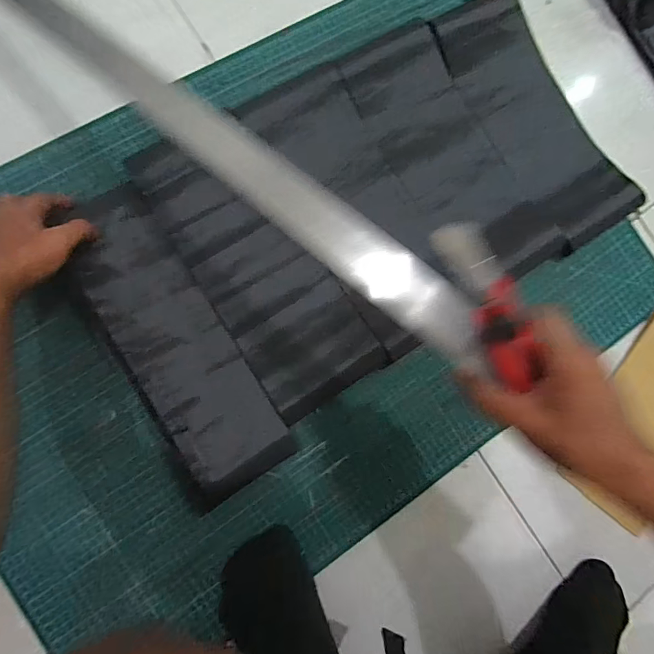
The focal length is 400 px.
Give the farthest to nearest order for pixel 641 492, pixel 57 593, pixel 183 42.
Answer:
pixel 183 42 → pixel 57 593 → pixel 641 492

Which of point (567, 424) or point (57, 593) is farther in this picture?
point (57, 593)

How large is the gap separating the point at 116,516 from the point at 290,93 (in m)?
0.55

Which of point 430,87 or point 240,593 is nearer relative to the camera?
point 240,593

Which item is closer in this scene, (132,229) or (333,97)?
(132,229)

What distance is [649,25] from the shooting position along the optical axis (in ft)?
1.84

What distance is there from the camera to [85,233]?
40.6 centimetres

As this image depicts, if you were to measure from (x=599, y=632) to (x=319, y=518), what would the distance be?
0.35 meters

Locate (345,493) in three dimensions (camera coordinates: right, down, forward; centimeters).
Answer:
(2.2, 20.1, 50.1)

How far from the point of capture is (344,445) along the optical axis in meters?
0.50

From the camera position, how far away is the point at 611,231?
56.0 centimetres

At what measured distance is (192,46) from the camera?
1.627 feet

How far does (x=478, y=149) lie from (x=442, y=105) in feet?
0.25

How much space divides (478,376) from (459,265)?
91mm

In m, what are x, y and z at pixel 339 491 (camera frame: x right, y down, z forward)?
(0.015, 0.198, 0.500)

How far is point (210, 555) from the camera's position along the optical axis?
474mm

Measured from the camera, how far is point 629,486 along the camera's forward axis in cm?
26.1

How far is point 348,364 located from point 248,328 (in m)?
0.13

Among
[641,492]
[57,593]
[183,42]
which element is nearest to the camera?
[641,492]

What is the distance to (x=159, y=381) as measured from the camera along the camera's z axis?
0.44m

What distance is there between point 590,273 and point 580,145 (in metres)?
0.18

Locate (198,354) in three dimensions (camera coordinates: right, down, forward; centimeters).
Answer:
(-14.7, 3.0, 45.8)

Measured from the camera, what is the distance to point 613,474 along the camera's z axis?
266 mm
